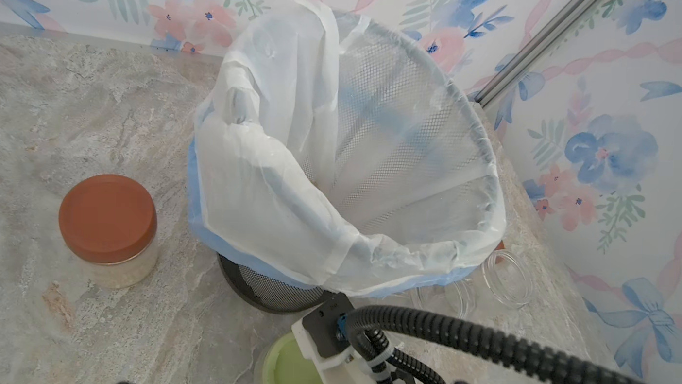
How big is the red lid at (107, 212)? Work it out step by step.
Physical size ≈ 8.1 cm
Edge pixels: (107, 174), (107, 263)
Size in the image = 263 - 174 = 89 px
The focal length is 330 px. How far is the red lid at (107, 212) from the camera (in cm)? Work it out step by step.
Depth = focal length × physical size / size in the image = 330 × 8.1 / 89 = 30.0 cm
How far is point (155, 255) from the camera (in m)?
0.386
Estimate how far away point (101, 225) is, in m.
0.303
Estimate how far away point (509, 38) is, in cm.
75.4
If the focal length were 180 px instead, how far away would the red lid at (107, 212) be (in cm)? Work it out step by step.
Depth = focal length × physical size / size in the image = 180 × 8.1 / 89 = 16.4 cm
